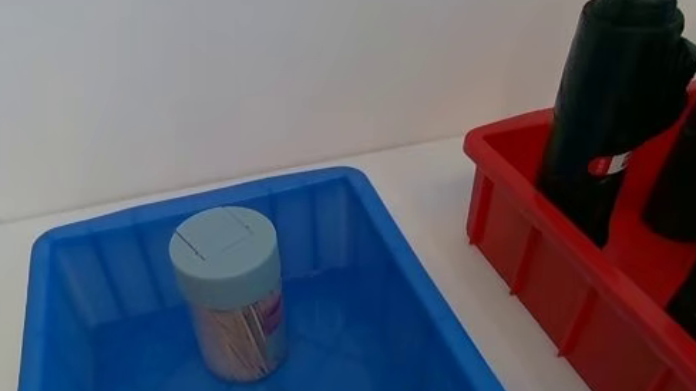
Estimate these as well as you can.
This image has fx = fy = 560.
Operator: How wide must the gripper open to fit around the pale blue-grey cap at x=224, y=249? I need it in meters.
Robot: 0.04 meters.
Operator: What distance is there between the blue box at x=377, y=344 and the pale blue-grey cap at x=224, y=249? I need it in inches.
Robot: 4 inches.
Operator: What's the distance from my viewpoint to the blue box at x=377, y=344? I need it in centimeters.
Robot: 30 centimeters.
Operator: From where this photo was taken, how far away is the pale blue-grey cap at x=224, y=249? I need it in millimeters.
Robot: 242 millimeters.
